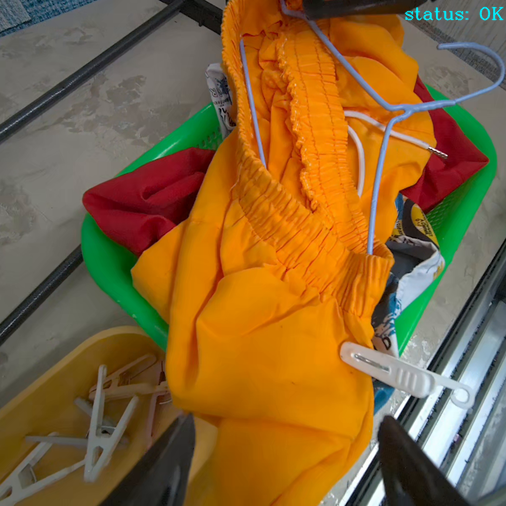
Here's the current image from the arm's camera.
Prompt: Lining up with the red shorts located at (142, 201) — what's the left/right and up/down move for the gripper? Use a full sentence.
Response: The planar move that aligns the end effector with the red shorts located at (142, 201) is 0.108 meters to the left and 0.020 meters up.

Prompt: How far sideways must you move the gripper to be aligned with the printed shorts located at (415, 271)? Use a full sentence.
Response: The arm's lateral step to align the jaws with the printed shorts located at (415, 271) is 0.091 meters to the right.

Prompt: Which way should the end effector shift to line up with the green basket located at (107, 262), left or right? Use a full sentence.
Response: To line up with the green basket located at (107, 262), the gripper must shift left.

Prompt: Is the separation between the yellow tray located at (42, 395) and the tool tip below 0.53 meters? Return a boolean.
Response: true

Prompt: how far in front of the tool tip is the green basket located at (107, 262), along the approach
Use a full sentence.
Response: Along the tool axis, the green basket located at (107, 262) sits beyond the tool tip by 0.119 meters.

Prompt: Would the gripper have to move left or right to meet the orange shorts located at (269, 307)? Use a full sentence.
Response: With the gripper as reference, the orange shorts located at (269, 307) sits to the left.

